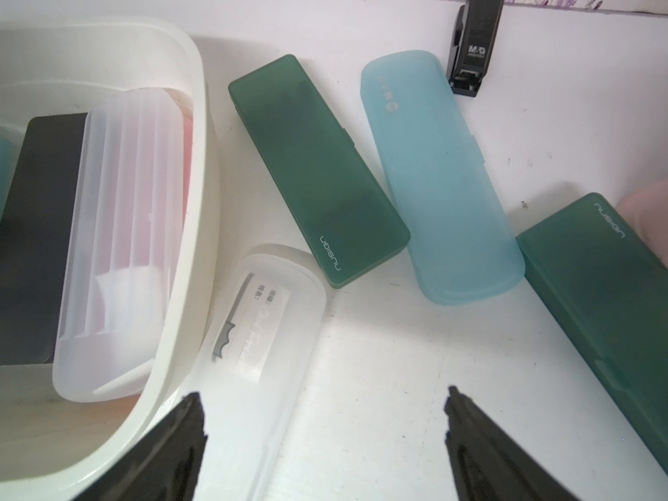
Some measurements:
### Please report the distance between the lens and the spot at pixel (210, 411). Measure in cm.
19.6 centimetres

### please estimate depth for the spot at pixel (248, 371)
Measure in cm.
20.3 centimetres

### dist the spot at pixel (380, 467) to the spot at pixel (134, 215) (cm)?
23.8 centimetres

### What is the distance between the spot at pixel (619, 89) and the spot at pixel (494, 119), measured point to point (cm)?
12.0 centimetres

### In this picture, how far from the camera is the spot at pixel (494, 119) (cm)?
26.5 centimetres

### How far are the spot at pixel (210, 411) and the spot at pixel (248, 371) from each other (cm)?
3.6 centimetres

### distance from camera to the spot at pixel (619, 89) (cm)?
27.3 centimetres

